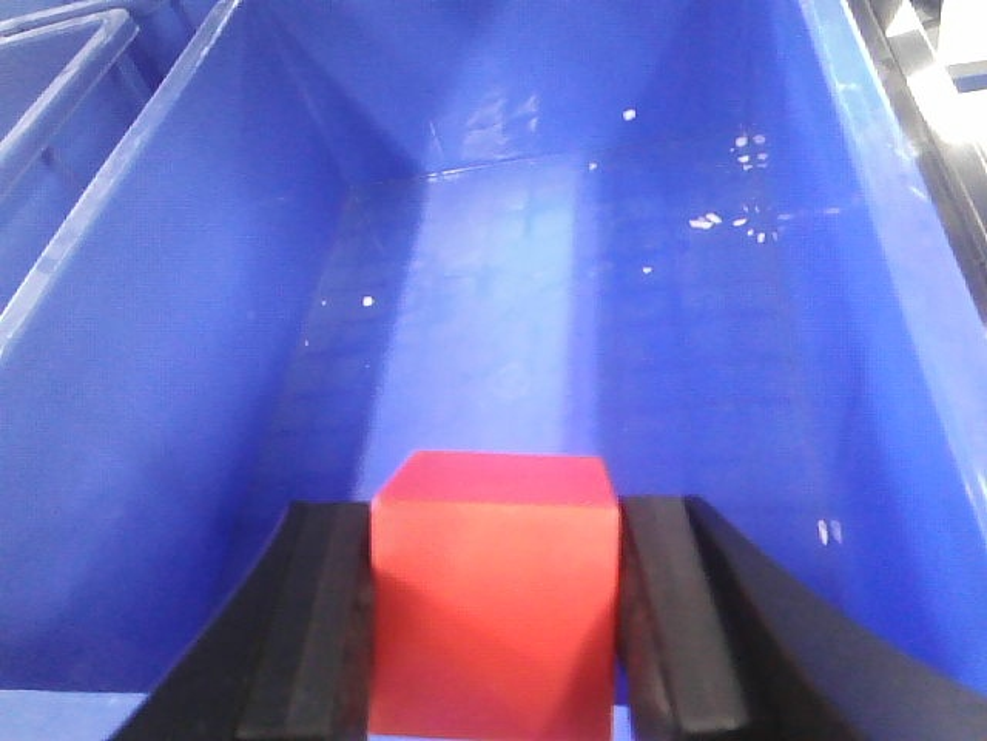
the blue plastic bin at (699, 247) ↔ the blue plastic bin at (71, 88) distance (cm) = 43
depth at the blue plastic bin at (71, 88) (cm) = 51
